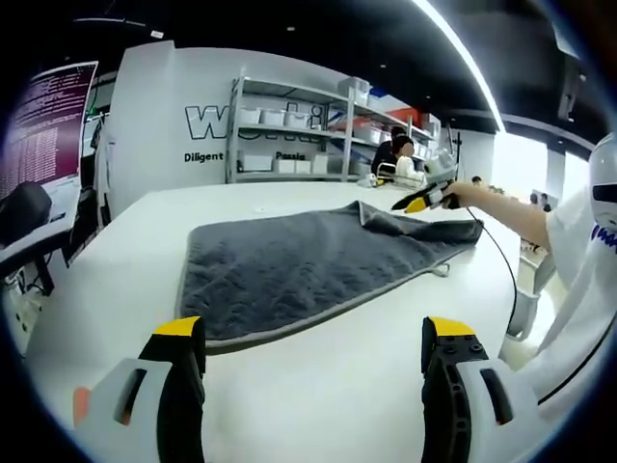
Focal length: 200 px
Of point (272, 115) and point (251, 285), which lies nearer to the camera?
Point (251, 285)
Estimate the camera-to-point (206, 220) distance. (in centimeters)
44.9 cm
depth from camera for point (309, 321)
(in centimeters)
18.3 cm
